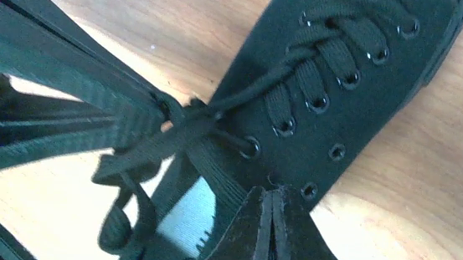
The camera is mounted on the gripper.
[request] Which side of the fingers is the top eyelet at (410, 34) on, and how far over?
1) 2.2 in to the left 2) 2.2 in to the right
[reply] 2
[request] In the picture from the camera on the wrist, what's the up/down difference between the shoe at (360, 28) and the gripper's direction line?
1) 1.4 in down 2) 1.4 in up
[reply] 2
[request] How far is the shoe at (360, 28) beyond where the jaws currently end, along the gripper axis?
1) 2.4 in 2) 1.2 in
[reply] 1
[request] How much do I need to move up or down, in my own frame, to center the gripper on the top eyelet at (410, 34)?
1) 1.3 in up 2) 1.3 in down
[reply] 1
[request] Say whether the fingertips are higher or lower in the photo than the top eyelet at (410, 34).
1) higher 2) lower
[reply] 2
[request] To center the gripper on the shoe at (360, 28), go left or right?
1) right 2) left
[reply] 1
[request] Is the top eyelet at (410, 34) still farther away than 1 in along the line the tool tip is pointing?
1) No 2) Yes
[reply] 2
